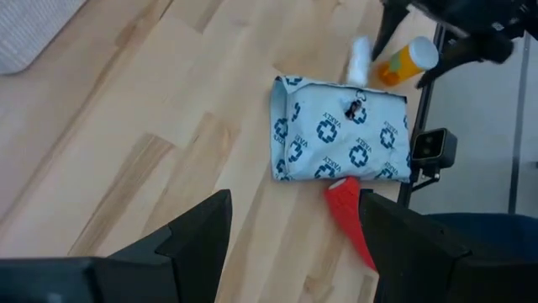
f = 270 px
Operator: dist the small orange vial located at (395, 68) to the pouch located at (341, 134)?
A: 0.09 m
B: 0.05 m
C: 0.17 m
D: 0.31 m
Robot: C
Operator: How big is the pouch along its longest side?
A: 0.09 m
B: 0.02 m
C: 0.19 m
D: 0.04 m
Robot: C
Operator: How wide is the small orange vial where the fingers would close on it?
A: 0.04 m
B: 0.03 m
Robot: A
